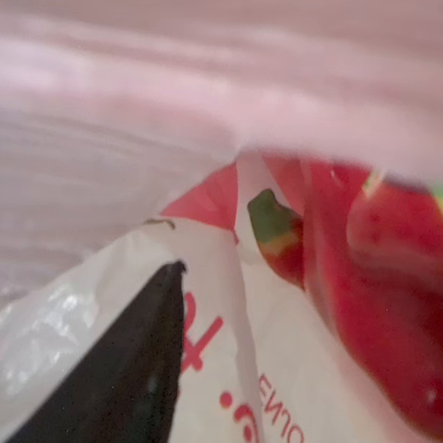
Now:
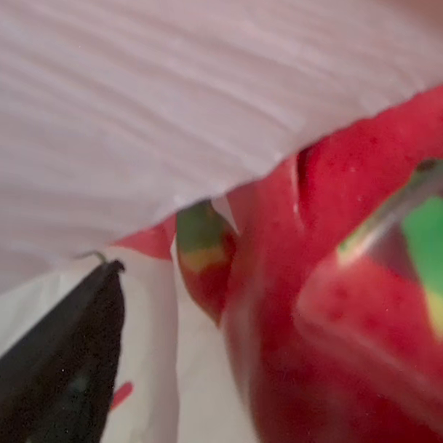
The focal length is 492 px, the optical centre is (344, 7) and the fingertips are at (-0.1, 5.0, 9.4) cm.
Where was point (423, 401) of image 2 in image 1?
out of view
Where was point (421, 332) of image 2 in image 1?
[440, 229]
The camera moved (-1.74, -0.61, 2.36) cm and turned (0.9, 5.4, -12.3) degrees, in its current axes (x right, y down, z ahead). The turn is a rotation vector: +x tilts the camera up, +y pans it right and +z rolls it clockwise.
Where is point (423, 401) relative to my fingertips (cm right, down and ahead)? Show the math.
Match in image 1: out of view, so can't triangulate
Estimated depth ≈ 8.7 cm
Right of the camera ≈ 1.4 cm
Down from the camera ≈ 6.6 cm
From the fingertips = (right, down, depth) − fingertips = (1.4, 6.6, 8.7) − (-0.1, 5.0, 9.4) = (1.5, 1.6, -0.7) cm
Would the fingertips close on that exact spot? maybe
